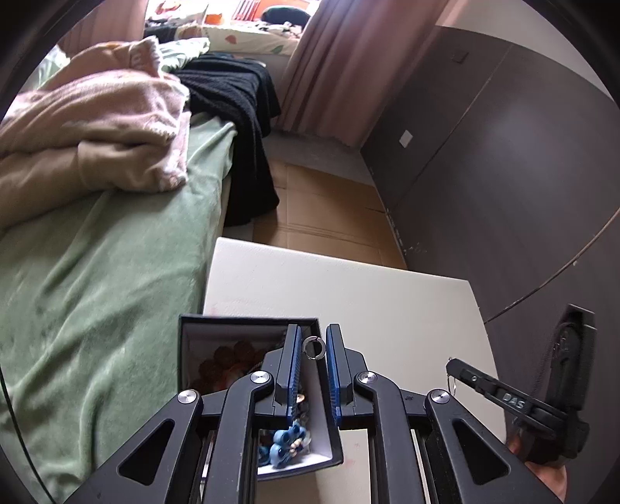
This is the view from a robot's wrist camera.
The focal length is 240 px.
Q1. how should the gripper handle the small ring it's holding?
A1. grip it lightly and don't drop it

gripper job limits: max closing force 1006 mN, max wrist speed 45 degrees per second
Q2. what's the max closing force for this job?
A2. the max closing force is 1006 mN.

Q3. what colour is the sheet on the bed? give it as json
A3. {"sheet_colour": "green"}

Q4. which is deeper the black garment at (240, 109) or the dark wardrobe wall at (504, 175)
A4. the dark wardrobe wall

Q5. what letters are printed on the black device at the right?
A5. it has the letters "das" or "bas" printed on it in a light colour.

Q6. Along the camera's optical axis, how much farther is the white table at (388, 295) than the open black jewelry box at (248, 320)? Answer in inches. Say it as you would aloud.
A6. five inches

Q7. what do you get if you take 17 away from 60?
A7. 60 minus 17 is 43.

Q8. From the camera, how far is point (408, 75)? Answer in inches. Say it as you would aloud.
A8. forty inches

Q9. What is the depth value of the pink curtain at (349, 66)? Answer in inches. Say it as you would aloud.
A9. thirty-nine inches

